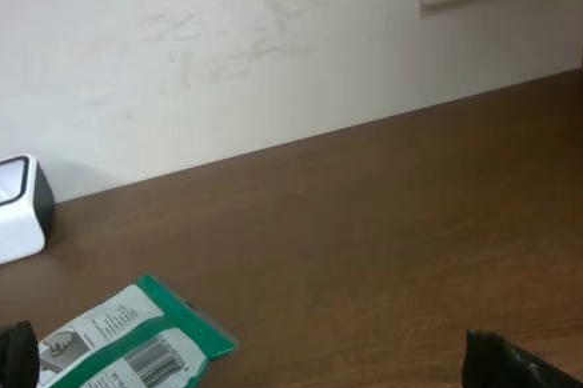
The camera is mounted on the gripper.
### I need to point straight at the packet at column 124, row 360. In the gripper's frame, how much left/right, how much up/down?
Left 3.3 inches; down 6.6 inches.

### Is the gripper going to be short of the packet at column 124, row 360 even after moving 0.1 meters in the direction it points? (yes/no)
Yes.

